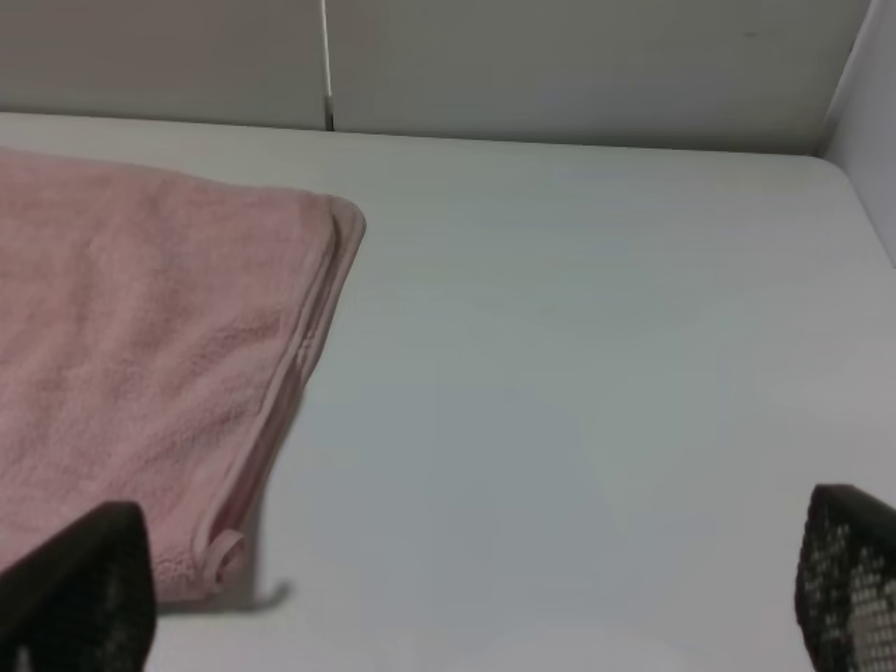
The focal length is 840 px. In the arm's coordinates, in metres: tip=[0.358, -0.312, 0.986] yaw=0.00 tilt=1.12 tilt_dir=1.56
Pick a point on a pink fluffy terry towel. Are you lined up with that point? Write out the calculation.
Pink fluffy terry towel: pixel (126, 350)
Going straight down, the gripper lands: below the image
Gap right in the image ≈ -0.170 m
Gap up in the image ≈ 0.250 m
Image right, in the arm's axes = (cos(yaw), sin(yaw)) = (cos(0.00), sin(0.00)) = (1.000, 0.000)
Image up, in the arm's axes = (-sin(yaw), cos(yaw)) = (0.000, 1.000)
Move = gap right × image right + gap up × image up = -0.170 × (1.000, 0.000) + 0.250 × (0.000, 1.000) = (-0.170, 0.250) m
Goal = tip + move = (0.358, -0.312) + (-0.170, 0.250) = (0.188, -0.062) m
Distance to move = √((-0.170)² + 0.250²) = 0.302 m
Lined up (within 0.02 m)? 0.302 ≥ 0.02, so no
